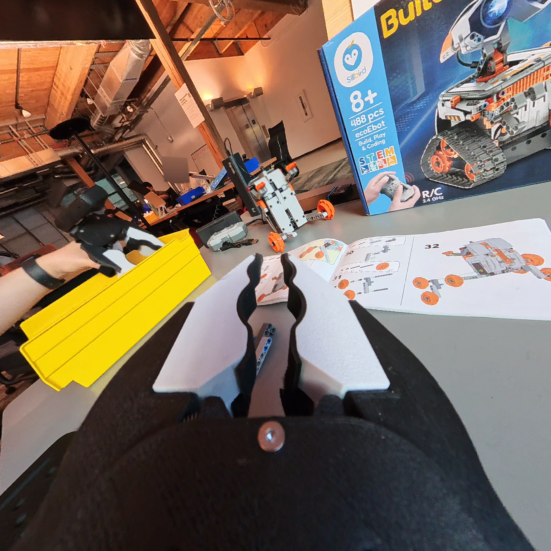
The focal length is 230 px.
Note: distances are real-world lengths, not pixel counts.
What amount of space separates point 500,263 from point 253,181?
14.67 inches

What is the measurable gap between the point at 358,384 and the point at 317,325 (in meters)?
0.02

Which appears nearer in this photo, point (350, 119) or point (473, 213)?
point (473, 213)

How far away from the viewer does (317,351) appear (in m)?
0.07

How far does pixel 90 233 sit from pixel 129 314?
16.7 cm

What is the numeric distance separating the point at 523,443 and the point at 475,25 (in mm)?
324

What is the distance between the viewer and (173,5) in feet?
11.90

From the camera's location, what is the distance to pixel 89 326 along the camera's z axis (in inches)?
12.84

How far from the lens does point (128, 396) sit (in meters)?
0.06

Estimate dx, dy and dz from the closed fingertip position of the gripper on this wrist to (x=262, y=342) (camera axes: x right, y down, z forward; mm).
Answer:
(-11, 80, 77)

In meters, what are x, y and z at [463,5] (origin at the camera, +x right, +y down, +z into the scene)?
(0.165, -0.237, 0.203)

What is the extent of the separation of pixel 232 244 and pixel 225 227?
9.9 cm

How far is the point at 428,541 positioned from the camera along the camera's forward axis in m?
0.04

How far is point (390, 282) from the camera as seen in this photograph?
0.746 ft

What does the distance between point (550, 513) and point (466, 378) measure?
0.191ft

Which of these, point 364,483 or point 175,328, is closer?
point 364,483

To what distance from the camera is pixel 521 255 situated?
0.19 metres

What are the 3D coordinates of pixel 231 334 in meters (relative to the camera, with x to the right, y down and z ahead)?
(-0.015, 0.020, 0.080)

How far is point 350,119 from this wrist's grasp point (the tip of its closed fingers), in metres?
0.26

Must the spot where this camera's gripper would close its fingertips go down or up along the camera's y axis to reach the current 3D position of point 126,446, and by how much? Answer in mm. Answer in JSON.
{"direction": "down", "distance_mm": 52}

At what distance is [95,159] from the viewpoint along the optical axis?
2554 millimetres

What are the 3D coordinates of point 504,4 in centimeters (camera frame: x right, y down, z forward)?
(19.1, -22.6, 19.2)

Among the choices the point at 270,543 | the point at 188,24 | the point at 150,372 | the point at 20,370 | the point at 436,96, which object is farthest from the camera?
the point at 188,24

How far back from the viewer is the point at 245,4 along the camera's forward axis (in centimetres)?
391.8

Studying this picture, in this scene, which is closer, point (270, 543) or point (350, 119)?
point (270, 543)

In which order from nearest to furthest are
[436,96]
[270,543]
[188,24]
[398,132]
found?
1. [270,543]
2. [436,96]
3. [398,132]
4. [188,24]

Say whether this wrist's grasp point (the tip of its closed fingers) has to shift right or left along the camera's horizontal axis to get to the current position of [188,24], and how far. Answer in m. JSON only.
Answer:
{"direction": "left", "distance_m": 1.613}
